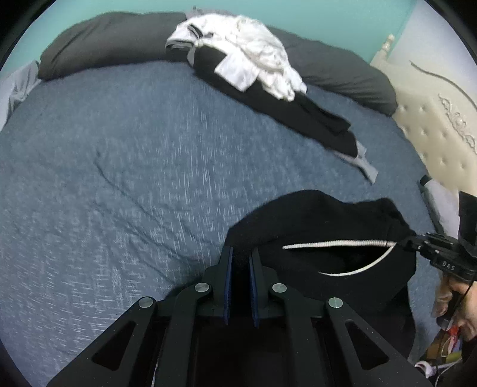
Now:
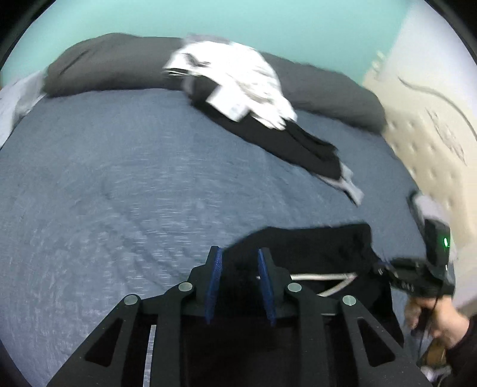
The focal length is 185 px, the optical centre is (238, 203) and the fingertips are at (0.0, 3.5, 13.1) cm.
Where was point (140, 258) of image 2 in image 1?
[136, 240]
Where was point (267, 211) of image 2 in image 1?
[280, 184]
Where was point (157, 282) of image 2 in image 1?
[155, 267]
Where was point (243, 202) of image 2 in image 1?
[253, 174]
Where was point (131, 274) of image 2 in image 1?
[126, 258]
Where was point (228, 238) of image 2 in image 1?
[237, 213]
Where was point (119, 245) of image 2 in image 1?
[111, 225]
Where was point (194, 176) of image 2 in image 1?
[198, 145]
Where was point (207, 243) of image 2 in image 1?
[214, 220]
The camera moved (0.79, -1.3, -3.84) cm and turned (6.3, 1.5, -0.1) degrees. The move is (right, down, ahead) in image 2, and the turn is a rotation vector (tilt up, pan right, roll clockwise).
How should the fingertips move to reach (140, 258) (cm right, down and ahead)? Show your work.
In image 1: (136, 240)
Lens distortion: too large to triangulate
Depth ≈ 23.4 cm
Right of the camera ≈ -14.3 cm
Down from the camera ≈ 8.2 cm
From the fingertips = (right, down, depth) - fingertips = (-14.3, 8.2, 23.4) - (0.0, 3.5, 13.1) = (-14.3, 4.7, 10.3) cm
Would the fingertips close on that exact spot? no
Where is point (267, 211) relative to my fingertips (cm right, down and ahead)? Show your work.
In image 1: (280, 184)
Lens distortion: small
With the camera's turn undone = (280, 184) rotated by (-6.3, -1.5, 0.1) degrees = (275, 205)
Parallax in x = 275 - 267 = 8 px, too small to triangulate
Depth ≈ 35.3 cm
Right of the camera ≈ 5.7 cm
Down from the camera ≈ 1.7 cm
From the fingertips = (right, down, depth) - fingertips = (5.7, 1.7, 35.3) - (0.0, 3.5, 13.1) = (5.7, -1.8, 22.2) cm
Would the fingertips close on that exact spot? no
